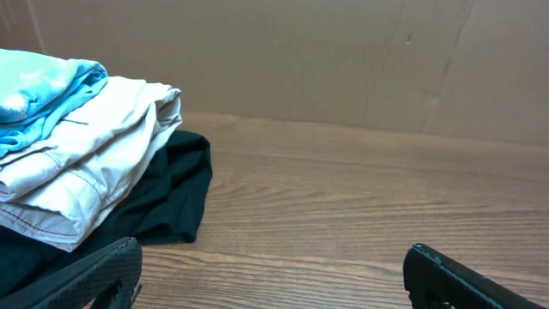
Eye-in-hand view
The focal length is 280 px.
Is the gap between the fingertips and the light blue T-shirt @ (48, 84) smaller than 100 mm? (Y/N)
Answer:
N.
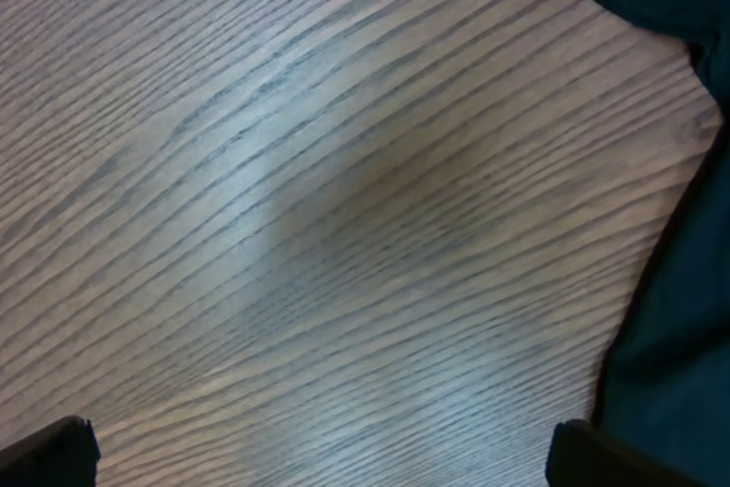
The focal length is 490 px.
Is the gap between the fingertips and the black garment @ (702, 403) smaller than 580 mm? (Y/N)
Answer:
Y.
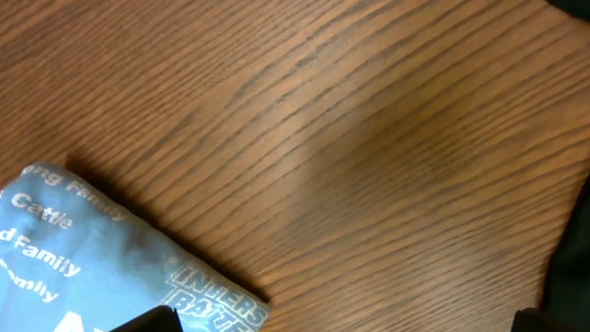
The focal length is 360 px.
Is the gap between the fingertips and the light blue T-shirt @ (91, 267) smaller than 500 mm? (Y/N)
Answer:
Y.
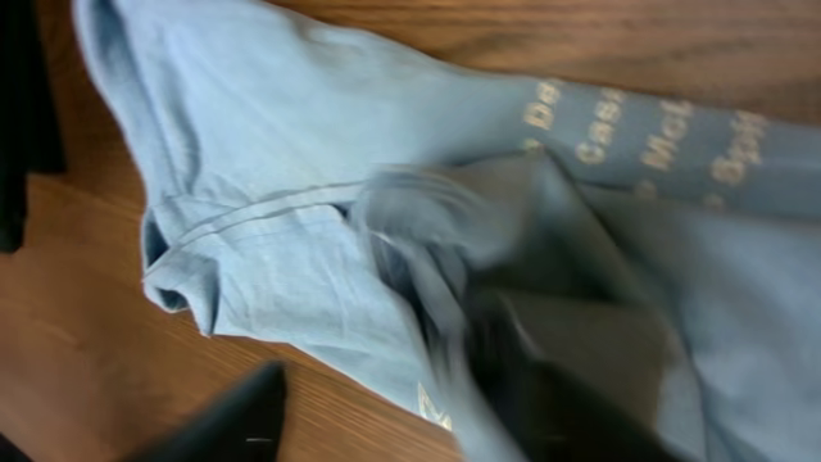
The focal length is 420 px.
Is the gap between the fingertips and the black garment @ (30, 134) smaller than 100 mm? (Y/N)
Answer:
N.
